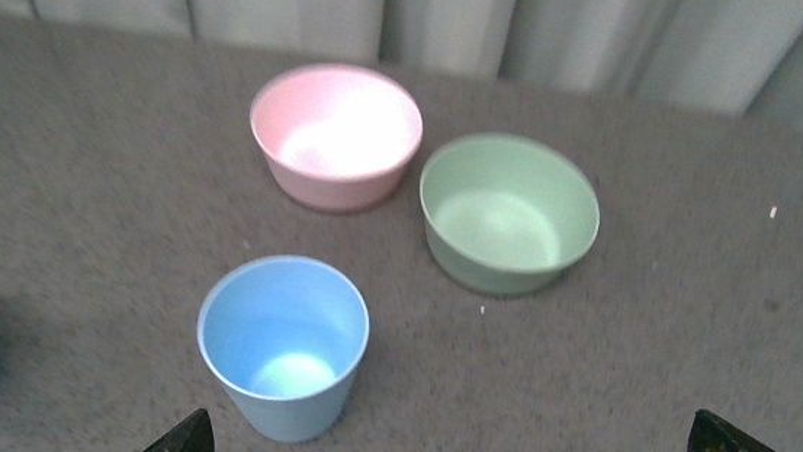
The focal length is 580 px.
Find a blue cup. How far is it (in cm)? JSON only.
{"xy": [283, 324], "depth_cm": 31.9}
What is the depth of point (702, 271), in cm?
42.2
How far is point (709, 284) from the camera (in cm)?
41.5
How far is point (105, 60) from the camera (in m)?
0.494
